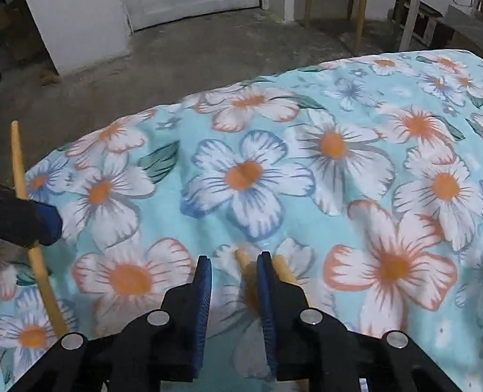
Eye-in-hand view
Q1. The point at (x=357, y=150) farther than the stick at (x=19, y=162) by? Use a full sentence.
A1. Taking the stick at (x=19, y=162) as the reference, the point at (x=357, y=150) is farther away by 5.2 cm.

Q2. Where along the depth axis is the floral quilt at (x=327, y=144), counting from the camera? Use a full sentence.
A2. Seen from the camera, the floral quilt at (x=327, y=144) lies at a depth of 15.6 cm.

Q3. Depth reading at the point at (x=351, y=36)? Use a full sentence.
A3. The distance from the camera to the point at (x=351, y=36) comes out to 125.2 cm.

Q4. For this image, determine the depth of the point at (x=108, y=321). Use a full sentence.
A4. As far as I can tell, the point at (x=108, y=321) is 11.7 cm from the camera.

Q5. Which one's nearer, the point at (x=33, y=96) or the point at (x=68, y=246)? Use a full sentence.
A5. Depth-wise, of the point at (x=33, y=96) and the point at (x=68, y=246), the nearer is the point at (x=68, y=246).

